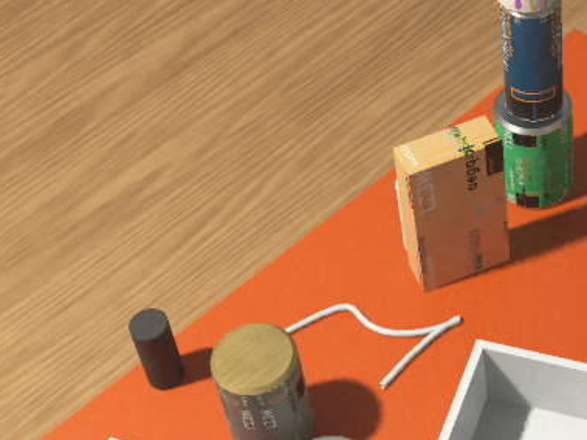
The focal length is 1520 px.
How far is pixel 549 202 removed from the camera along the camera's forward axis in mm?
1460

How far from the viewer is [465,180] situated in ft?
4.37

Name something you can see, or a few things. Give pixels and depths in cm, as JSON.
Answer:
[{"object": "box", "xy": [454, 202], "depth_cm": 134.7}, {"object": "cylinder", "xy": [157, 349], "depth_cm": 134.6}, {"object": "can", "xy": [536, 155], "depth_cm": 140.9}]

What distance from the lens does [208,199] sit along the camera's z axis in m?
2.38

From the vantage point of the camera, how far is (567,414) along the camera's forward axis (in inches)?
51.42

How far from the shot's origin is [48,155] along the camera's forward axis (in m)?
2.50

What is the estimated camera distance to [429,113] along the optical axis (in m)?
2.44

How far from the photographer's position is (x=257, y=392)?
4.080 feet
